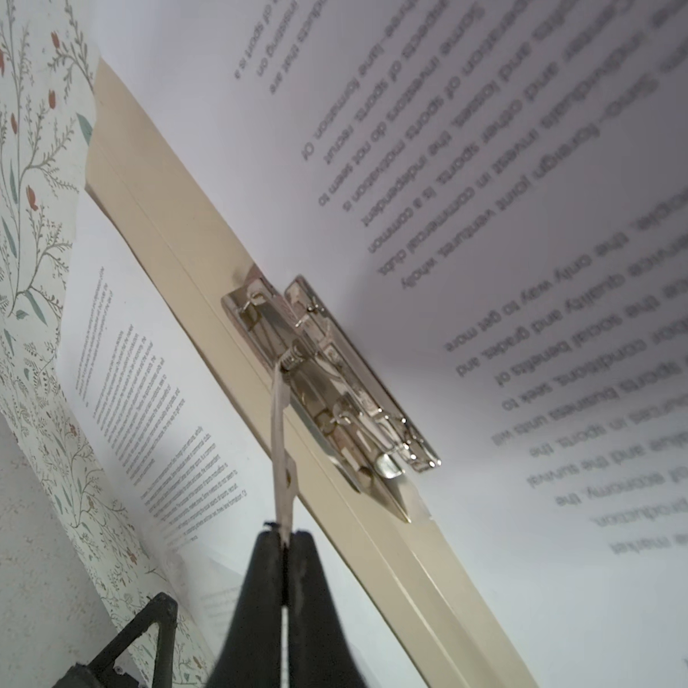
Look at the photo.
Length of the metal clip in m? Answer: 0.097 m
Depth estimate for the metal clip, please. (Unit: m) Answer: 0.127 m
